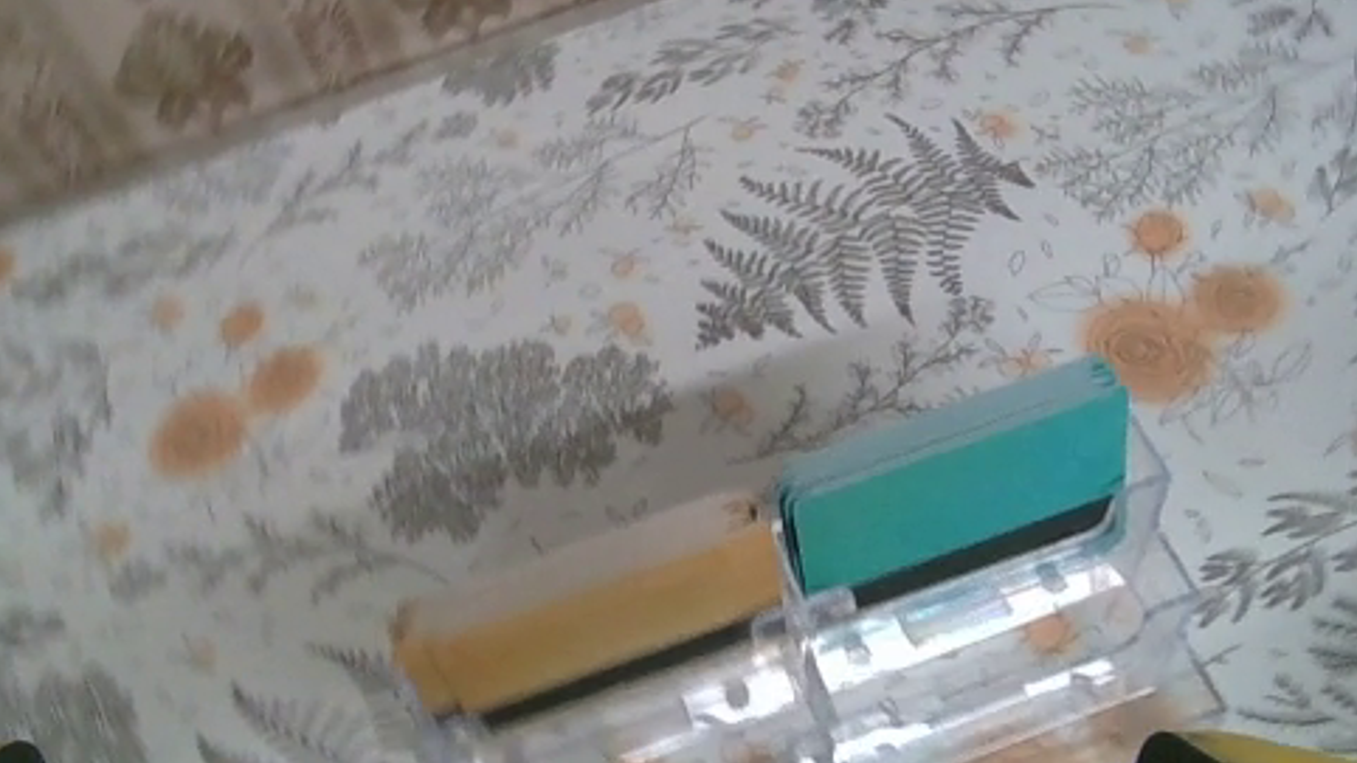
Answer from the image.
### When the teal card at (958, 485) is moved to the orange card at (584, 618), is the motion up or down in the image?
down

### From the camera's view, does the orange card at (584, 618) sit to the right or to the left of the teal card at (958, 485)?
left

